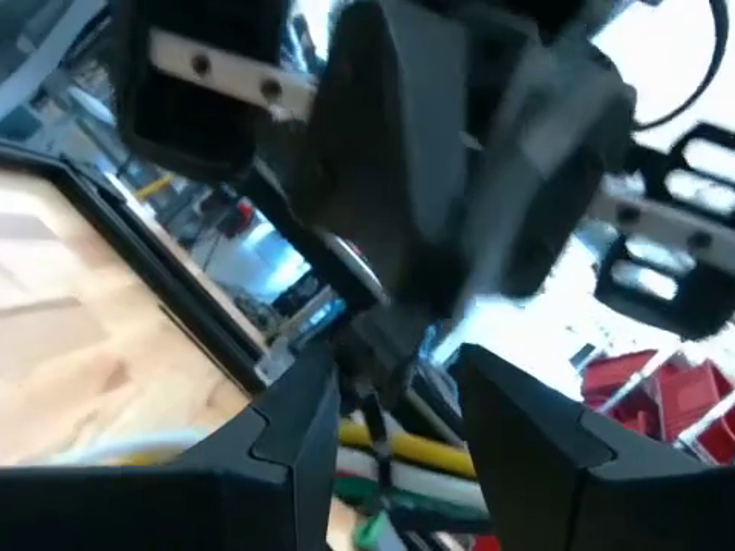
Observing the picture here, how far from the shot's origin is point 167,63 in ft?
0.446

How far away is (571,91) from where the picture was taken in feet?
0.383

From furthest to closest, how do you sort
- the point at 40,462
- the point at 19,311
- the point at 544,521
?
the point at 19,311
the point at 40,462
the point at 544,521

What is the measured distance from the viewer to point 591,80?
0.389ft

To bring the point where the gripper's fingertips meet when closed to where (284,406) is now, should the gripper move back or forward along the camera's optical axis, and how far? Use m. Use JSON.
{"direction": "back", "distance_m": 0.037}

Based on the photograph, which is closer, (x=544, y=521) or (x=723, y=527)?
(x=723, y=527)

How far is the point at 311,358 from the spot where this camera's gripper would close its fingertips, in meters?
0.025

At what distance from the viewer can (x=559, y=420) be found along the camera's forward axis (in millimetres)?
70

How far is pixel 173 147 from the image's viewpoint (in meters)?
0.146

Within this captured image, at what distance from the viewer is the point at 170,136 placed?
5.79 inches

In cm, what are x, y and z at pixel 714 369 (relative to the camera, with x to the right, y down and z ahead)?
(131.0, 35.6, 188.1)

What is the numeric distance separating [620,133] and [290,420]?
104mm

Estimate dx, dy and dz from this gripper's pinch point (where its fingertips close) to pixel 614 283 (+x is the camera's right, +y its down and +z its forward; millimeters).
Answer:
(69, -17, 46)

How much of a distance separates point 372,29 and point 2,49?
4.983 ft

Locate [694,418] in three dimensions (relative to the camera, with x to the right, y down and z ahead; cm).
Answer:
(111.7, 49.0, 169.8)

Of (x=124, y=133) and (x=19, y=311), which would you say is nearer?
(x=124, y=133)

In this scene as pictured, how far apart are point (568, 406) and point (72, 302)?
0.386 m

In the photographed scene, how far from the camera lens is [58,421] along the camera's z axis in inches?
10.62

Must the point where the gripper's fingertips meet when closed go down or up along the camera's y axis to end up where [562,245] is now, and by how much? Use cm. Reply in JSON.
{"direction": "up", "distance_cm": 2.8}

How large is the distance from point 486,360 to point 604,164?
0.061 meters

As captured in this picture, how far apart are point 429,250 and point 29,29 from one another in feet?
5.134

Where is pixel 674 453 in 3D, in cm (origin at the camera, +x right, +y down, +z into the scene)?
(3.8, 2.2, 6.1)

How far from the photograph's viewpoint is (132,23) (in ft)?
0.424

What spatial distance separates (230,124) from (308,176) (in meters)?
0.038

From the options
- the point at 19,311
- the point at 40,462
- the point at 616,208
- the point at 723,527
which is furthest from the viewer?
the point at 19,311

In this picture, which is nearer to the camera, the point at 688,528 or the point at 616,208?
the point at 688,528

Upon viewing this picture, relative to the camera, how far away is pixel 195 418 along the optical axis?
38.8 cm
